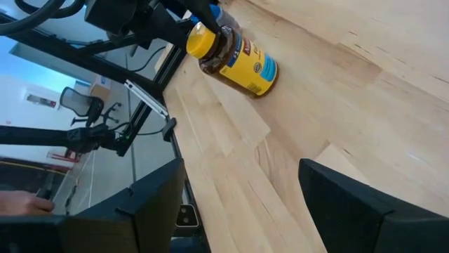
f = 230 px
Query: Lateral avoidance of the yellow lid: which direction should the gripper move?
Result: right
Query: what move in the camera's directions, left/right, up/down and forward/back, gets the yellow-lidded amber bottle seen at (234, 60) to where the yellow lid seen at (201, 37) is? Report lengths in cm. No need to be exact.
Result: 4 cm to the left, then 3 cm up, then 1 cm back
